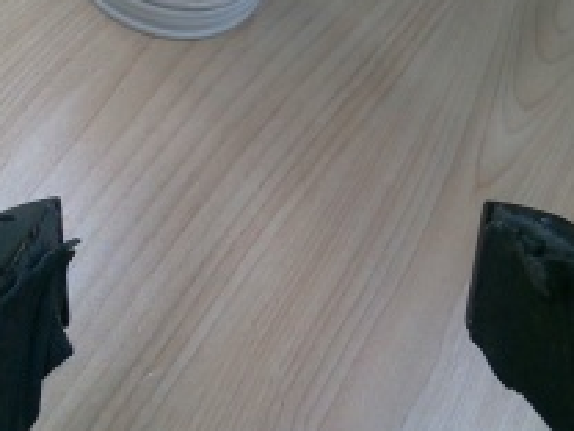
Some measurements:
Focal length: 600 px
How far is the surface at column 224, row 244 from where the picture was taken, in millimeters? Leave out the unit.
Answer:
182
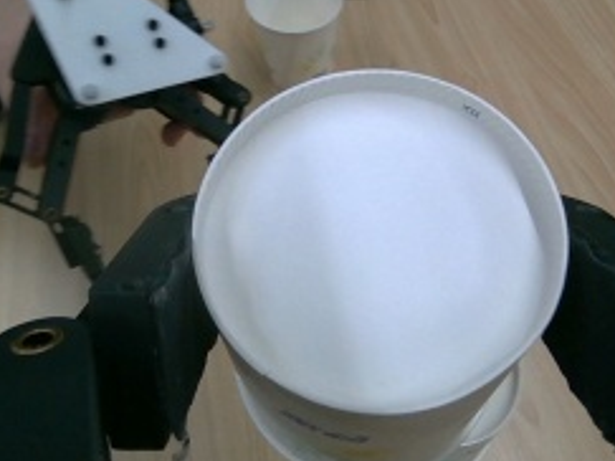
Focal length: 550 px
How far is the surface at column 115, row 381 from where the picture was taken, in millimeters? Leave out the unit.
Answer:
73
